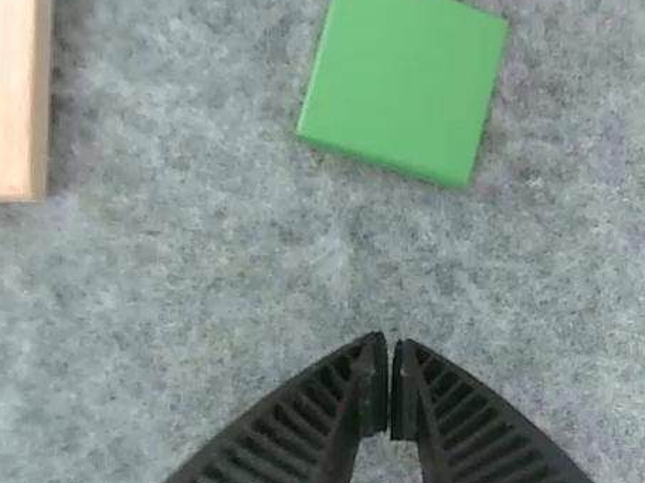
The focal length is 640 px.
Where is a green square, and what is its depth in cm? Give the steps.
Location: (401, 72)
Endpoints: (316, 49), (490, 98)
Size in the image = sqrt((490 - 316)^2 + (98 - 49)^2) = 181 px
Physical size ≈ 3.5 cm
Depth = focal length * physical size / size in the image = 640 * 3.5 / 181 = 12.4 cm
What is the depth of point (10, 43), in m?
0.110
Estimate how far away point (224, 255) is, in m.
0.124
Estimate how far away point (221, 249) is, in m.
0.124
